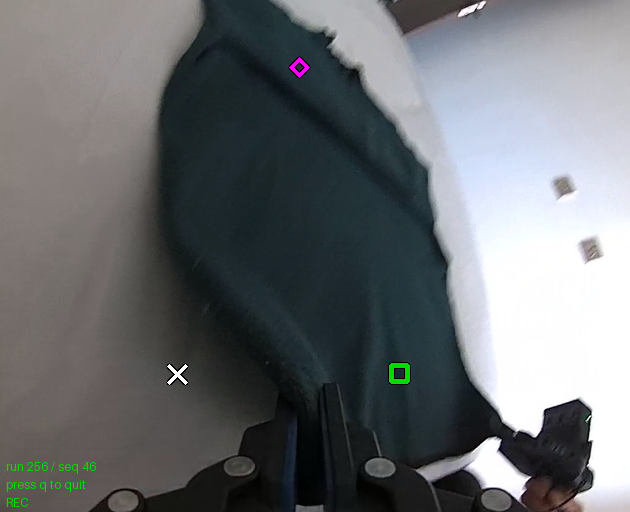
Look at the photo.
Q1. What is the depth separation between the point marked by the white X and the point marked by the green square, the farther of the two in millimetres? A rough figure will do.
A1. 146

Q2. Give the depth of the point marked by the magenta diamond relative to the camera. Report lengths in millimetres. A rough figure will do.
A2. 364

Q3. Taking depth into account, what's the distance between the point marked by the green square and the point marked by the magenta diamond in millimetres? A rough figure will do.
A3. 319

